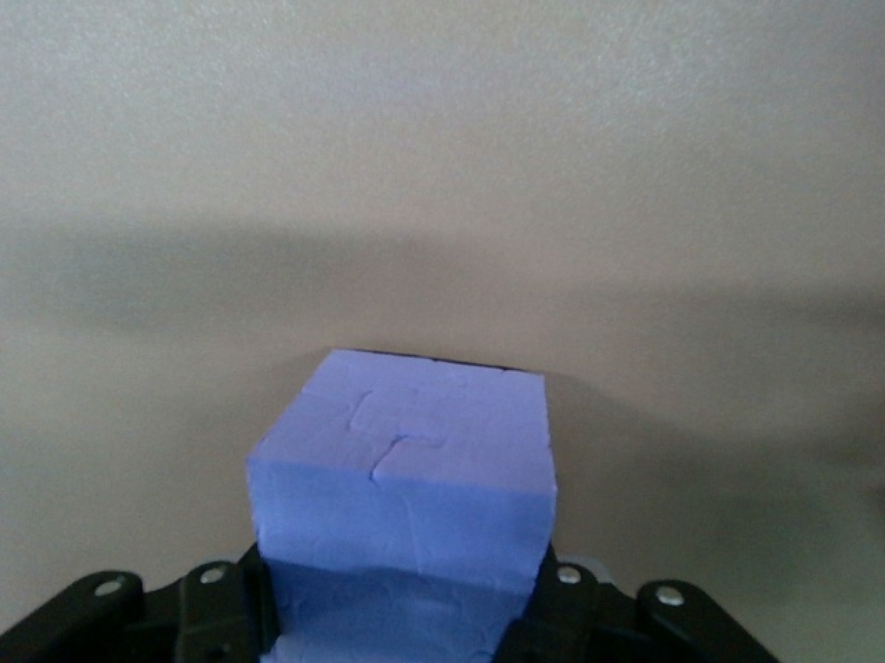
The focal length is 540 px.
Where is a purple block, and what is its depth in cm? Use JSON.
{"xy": [404, 484], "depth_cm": 10.5}
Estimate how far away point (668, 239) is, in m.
0.147
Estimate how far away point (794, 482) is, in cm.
16.7
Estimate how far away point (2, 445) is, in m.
0.183
